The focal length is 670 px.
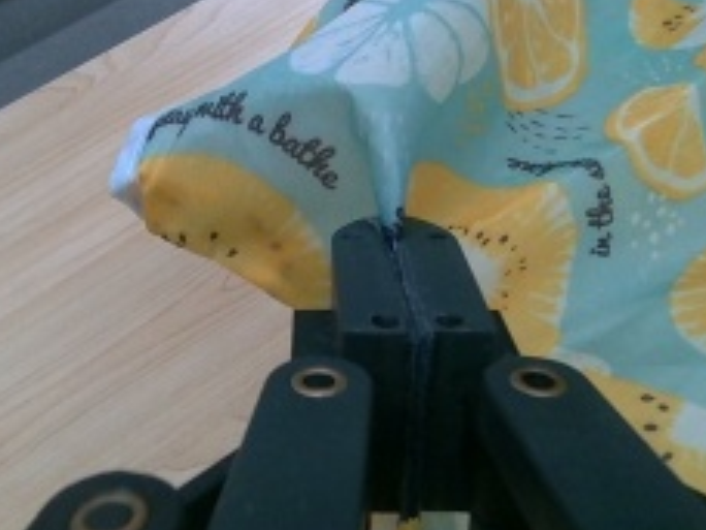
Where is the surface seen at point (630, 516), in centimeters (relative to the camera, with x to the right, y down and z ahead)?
(2.2, 2.0, 5.4)

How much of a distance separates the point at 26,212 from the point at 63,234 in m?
0.03

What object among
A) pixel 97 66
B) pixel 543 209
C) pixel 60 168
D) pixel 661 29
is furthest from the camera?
pixel 97 66

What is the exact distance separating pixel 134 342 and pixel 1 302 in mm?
70

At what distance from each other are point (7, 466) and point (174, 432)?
0.06 m

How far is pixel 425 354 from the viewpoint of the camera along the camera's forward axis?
80mm

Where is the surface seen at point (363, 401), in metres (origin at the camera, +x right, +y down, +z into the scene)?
(0.001, 0.014, 0.069)

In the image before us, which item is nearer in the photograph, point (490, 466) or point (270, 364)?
point (490, 466)

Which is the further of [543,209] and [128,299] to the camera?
[128,299]

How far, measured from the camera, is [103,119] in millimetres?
344

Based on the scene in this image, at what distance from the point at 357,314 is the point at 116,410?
200 millimetres

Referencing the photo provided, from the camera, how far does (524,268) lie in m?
0.17

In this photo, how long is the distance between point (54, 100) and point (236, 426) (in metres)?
0.22

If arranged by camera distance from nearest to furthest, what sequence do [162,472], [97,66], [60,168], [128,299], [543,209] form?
1. [543,209]
2. [162,472]
3. [128,299]
4. [60,168]
5. [97,66]

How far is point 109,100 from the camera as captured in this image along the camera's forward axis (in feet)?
1.16

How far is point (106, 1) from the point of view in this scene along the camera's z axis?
144.8 centimetres

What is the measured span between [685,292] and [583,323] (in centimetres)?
2.7

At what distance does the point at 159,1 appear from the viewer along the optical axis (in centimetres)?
142.4

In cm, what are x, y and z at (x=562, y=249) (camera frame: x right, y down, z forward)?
(5.1, -0.4, 16.8)

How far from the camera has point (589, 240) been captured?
16.9 centimetres

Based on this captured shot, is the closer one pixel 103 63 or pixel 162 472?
pixel 162 472

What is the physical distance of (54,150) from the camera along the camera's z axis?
33.6cm

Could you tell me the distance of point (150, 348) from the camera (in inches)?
10.43
